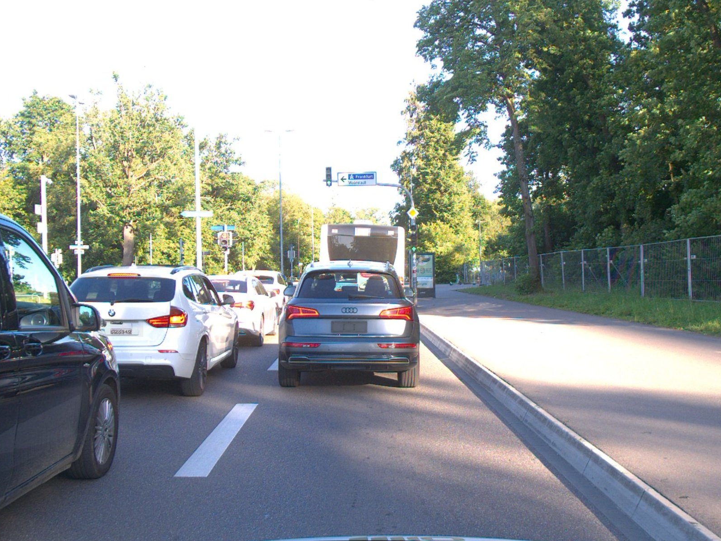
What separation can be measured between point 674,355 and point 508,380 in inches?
135

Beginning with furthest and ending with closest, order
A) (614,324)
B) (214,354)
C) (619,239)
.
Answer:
(619,239) > (614,324) > (214,354)

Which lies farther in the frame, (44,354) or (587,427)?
(587,427)

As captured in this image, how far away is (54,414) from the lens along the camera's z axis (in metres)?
4.43

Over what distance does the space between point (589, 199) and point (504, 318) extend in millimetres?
15068

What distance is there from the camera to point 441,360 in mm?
12665

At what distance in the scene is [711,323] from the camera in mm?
14679

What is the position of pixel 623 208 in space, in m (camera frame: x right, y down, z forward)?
(11.74, -2.62, 32.26)

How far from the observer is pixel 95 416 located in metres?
5.12

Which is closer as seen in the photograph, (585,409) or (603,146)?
(585,409)

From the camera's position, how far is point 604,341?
1333 cm

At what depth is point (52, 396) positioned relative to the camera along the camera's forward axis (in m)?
4.39

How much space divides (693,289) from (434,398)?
52.9 ft

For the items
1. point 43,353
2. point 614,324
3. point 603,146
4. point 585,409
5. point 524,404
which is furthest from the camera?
point 603,146

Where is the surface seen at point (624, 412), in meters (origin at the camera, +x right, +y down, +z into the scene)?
(2.51, 1.28, 6.88)

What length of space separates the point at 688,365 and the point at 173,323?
6755 mm

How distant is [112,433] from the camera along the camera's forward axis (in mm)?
5479

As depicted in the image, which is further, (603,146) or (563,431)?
(603,146)

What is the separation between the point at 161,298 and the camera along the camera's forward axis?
832cm

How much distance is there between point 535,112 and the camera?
3412 centimetres

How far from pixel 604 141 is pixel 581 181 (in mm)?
3176

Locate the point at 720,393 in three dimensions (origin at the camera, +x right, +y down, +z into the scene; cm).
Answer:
(385, 125, 775)

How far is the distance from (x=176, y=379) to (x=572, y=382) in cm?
482
